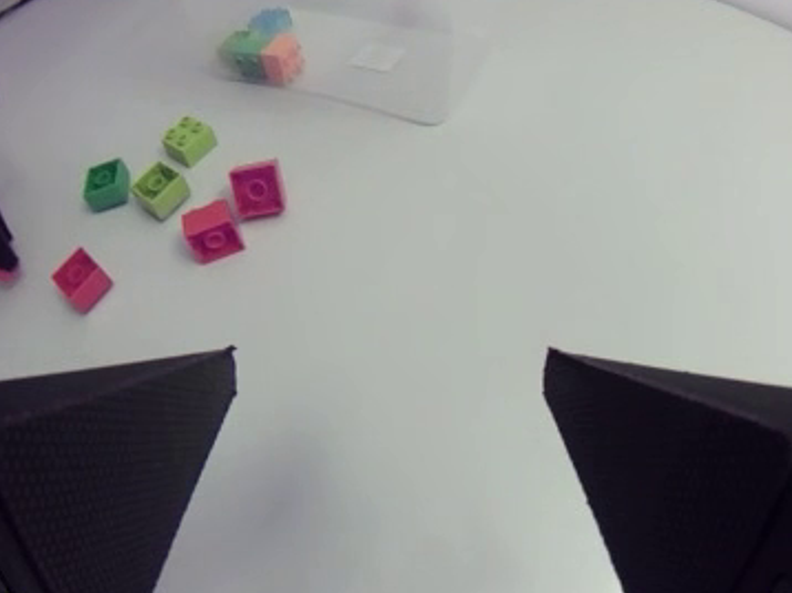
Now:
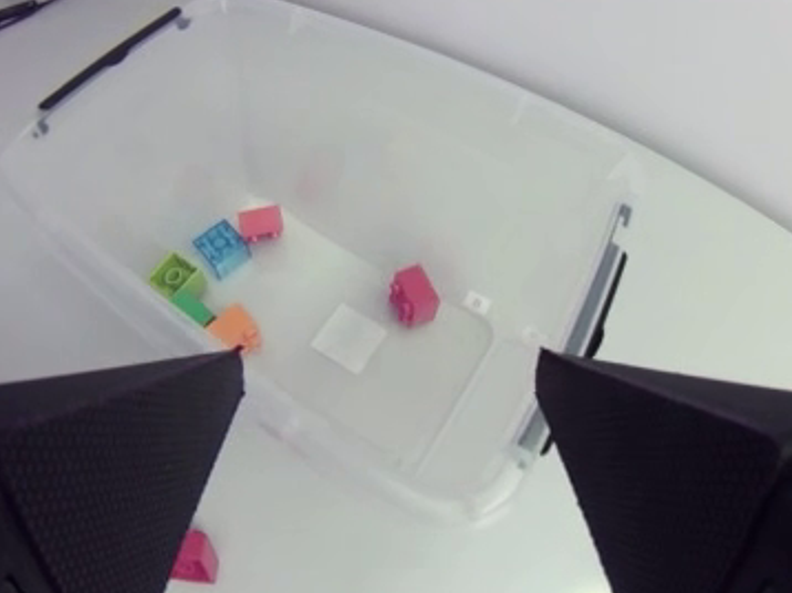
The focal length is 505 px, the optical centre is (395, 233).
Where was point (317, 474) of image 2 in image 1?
[365, 127]
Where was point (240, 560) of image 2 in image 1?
[303, 196]
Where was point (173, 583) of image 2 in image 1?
[240, 230]
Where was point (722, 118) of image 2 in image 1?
out of view
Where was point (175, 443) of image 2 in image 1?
on the gripper
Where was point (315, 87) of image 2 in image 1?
out of view
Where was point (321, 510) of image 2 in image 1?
[372, 147]
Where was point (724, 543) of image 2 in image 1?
on the gripper
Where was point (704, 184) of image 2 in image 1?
out of view
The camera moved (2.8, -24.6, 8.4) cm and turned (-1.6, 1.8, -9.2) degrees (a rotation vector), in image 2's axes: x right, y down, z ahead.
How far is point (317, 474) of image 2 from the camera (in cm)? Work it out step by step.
In image 1: (365, 127)
Lens distortion: too large to triangulate
Estimated depth ≈ 29.0 cm
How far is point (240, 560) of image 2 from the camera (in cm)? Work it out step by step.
In image 1: (303, 196)
Lens distortion: too large to triangulate
Estimated depth ≈ 25.1 cm
